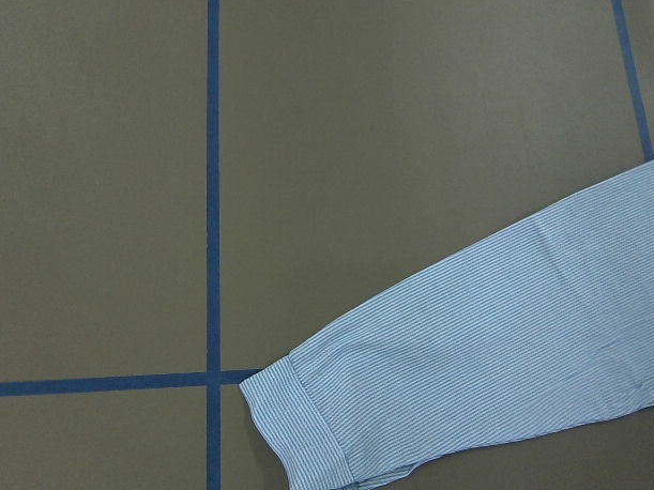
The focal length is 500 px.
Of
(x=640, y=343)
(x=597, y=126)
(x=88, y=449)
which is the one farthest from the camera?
(x=597, y=126)

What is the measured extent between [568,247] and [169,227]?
339 millimetres

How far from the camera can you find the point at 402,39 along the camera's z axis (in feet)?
1.51

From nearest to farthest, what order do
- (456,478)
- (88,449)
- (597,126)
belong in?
(88,449) < (456,478) < (597,126)

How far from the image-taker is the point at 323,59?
0.45 metres

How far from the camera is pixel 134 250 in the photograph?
388mm

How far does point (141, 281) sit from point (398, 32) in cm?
31.8

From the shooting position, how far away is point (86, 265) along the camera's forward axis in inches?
14.98

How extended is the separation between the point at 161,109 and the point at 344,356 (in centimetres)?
25.4

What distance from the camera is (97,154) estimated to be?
40.1 centimetres

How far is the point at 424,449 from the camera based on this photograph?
0.38 meters

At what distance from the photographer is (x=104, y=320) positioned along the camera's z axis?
37.4cm

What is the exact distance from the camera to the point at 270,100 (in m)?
0.43

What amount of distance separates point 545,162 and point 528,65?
0.319 feet

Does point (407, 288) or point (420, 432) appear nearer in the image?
point (420, 432)

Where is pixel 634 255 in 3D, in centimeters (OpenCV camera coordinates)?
(27.2, 0.9, 44.1)

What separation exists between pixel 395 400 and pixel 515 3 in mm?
393

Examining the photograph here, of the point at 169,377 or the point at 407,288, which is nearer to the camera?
the point at 169,377

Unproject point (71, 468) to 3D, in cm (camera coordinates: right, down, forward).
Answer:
(-18.0, 15.8, 34.9)

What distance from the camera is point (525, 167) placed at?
44.8 cm

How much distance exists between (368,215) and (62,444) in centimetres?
28.6

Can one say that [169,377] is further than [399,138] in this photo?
No

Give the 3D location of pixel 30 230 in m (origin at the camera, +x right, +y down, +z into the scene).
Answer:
(-0.228, -0.011, 0.381)
